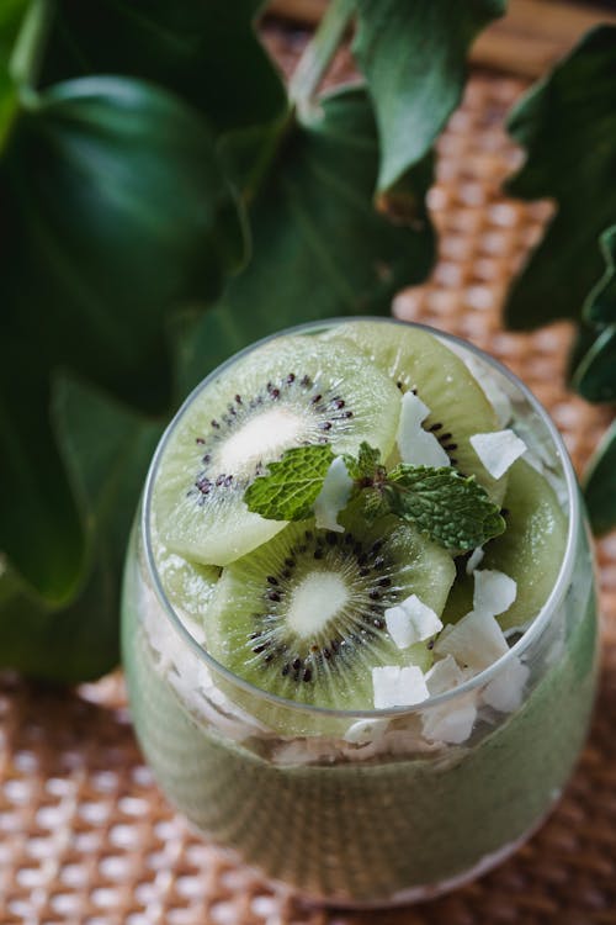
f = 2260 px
[request] Give your best guess for how wide the drinking glass at (378, 759) is.
Options: 8.6 cm | 14.9 cm | 4.9 cm | 2.8 cm
[reply] 8.6 cm
[request] I'd like to know the distance between the drinking glass at (378, 759) and the kiwi white core at (261, 439).
Options: 12.7 cm | 6.5 cm
[reply] 6.5 cm
[request] Please check if the kiwi slice at (324, 608)'s width goes beyond 3 cm.
Options: No | Yes
[reply] Yes
[request] What would you say the width of the layered dessert in glass at (360, 611) is?
Options: 8.6 cm | 12.9 cm
[reply] 8.6 cm
